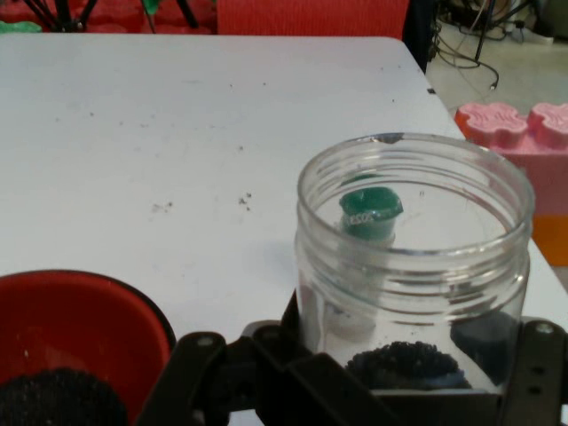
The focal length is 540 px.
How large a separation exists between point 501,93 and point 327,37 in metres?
1.447

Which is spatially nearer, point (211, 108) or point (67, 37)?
point (211, 108)

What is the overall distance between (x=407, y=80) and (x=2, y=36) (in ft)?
1.876

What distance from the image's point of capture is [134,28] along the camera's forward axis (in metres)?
1.019

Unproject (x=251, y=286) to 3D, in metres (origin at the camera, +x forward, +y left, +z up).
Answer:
(0.388, 0.024, -0.053)

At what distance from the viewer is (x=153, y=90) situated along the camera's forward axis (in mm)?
643

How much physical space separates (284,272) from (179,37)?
1.666ft

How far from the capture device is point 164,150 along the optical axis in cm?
53.6

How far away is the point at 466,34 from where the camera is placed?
8.161 ft

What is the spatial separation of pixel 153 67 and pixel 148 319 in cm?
48.9

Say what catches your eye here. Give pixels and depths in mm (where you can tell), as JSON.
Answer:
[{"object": "bowl", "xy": [75, 329], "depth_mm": 309}, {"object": "jar", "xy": [413, 267]}, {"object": "pink block", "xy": [524, 151], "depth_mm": 1036}]

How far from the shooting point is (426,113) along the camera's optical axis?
2.004 feet

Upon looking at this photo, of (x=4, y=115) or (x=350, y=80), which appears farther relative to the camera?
(x=350, y=80)

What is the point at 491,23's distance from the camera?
2436mm

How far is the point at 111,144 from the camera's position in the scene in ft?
1.783

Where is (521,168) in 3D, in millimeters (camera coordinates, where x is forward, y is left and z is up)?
(1048, -459, 87)

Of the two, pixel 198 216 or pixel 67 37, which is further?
pixel 67 37

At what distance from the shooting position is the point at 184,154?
1.737 ft
